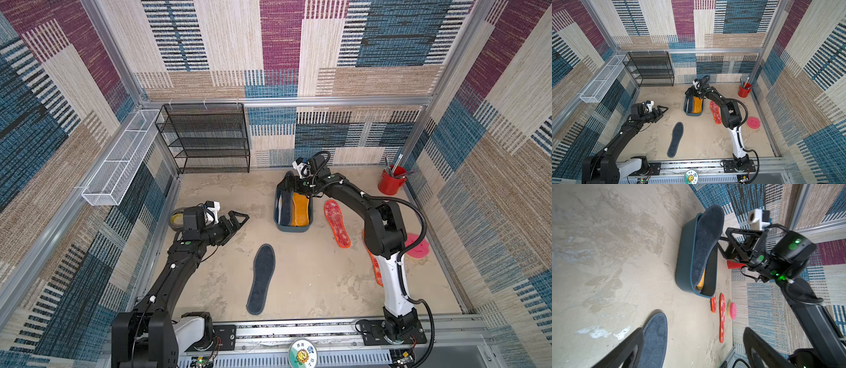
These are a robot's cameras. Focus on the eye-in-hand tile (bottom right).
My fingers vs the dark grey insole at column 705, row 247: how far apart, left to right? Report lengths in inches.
1.3 inches to the right
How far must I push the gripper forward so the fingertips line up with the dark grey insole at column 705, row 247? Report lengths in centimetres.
about 25.7 centimetres
